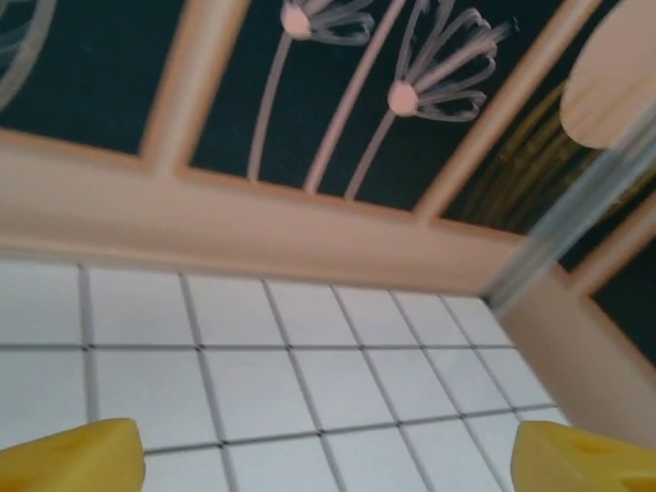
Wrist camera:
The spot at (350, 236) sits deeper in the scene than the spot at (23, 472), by 582 mm.
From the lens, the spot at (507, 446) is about 584 mm away.
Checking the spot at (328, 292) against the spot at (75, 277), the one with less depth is the spot at (75, 277).
